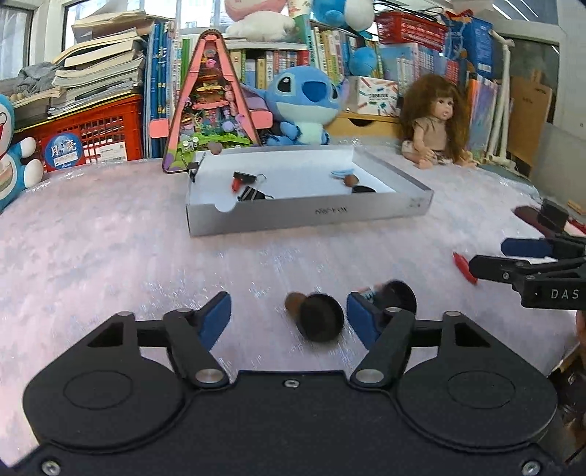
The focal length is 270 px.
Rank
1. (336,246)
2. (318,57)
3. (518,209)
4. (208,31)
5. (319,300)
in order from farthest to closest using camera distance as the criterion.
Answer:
(318,57) → (518,209) → (208,31) → (336,246) → (319,300)

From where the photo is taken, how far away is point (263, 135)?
0.500m

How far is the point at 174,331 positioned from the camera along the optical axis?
78 mm

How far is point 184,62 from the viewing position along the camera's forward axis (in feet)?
1.472

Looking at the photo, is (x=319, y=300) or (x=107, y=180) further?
(x=107, y=180)

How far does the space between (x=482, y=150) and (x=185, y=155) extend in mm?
863

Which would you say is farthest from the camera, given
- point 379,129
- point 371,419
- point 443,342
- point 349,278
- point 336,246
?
point 379,129

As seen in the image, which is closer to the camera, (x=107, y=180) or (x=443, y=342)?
(x=443, y=342)

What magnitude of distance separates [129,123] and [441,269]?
0.567 m

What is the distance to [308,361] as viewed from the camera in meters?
0.155

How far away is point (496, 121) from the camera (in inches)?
25.83

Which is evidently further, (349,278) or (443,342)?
(349,278)

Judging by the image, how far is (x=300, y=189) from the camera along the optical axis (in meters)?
0.378

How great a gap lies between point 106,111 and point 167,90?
0.133m

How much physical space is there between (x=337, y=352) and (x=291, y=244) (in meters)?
0.122

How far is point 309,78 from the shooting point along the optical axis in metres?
0.437

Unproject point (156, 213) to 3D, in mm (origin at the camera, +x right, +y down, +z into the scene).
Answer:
(-162, -21, 300)

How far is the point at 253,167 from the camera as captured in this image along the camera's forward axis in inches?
17.57

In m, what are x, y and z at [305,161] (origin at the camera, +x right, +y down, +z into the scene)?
(0.026, -0.126, 0.487)

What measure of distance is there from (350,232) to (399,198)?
0.080 meters

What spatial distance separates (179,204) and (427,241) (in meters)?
0.300

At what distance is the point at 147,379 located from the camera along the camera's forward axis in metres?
0.052

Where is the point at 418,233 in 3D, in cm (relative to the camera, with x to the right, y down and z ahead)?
(14.8, 0.4, 29.5)
